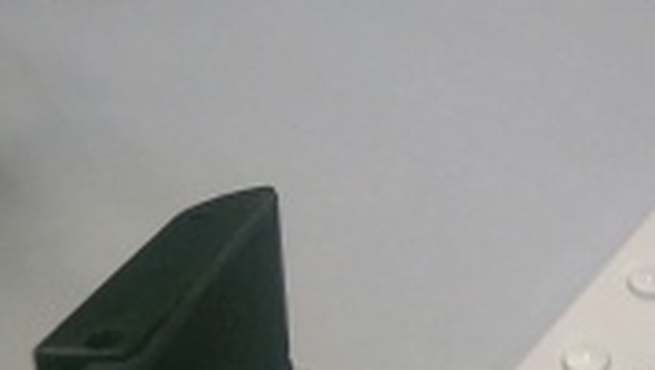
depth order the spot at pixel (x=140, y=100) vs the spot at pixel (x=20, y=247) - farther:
The spot at pixel (x=140, y=100)
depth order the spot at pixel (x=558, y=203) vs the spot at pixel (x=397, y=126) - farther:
The spot at pixel (x=397, y=126)
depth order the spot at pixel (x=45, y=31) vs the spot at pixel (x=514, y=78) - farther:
The spot at pixel (x=45, y=31)
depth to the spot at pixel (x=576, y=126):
38.9cm
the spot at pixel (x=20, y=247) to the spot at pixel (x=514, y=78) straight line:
25.5cm
